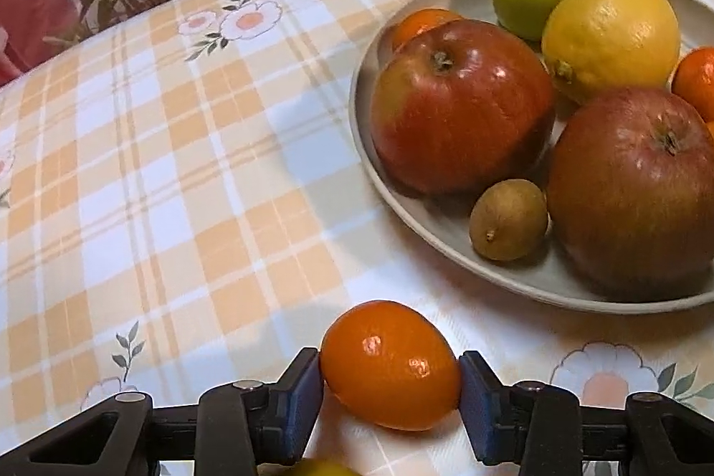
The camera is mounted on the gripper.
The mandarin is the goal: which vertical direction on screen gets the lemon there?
down
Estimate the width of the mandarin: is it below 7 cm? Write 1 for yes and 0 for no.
1
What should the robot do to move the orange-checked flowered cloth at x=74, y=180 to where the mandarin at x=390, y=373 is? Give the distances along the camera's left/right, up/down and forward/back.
16.2 cm to the right, 6.5 cm down, 10.6 cm back
